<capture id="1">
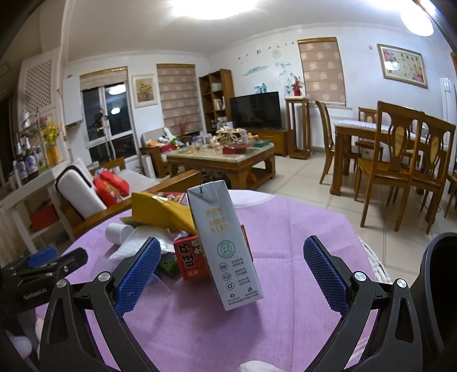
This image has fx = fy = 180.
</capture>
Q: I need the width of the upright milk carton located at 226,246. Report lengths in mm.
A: 35 mm.
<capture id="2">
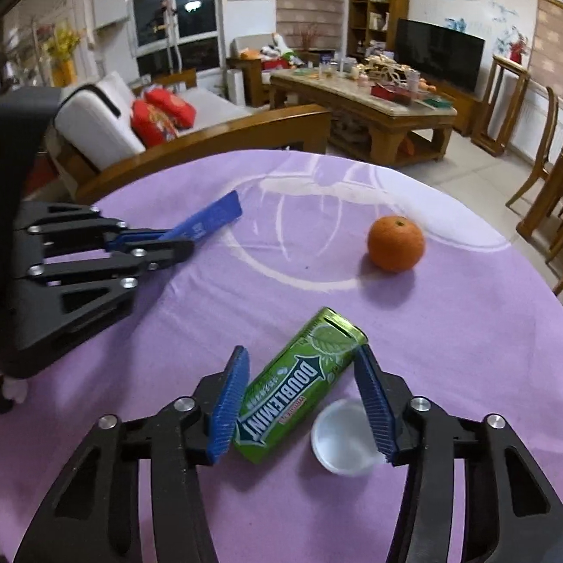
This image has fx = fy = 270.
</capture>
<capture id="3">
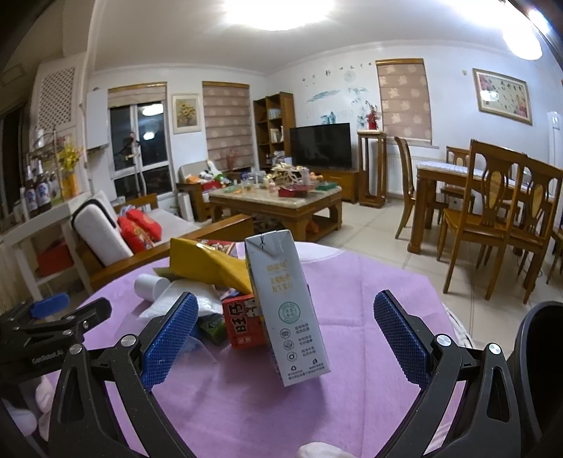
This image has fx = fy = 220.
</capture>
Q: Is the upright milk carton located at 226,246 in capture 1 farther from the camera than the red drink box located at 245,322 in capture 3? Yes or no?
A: No.
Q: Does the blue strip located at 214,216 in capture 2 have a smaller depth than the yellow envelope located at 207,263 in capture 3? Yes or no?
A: Yes.
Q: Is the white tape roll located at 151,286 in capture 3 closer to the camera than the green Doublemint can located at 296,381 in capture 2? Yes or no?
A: No.
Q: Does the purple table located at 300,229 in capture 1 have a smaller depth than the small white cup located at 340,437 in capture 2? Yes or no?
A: No.
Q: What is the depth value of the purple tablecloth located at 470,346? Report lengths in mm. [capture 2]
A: 138 mm.
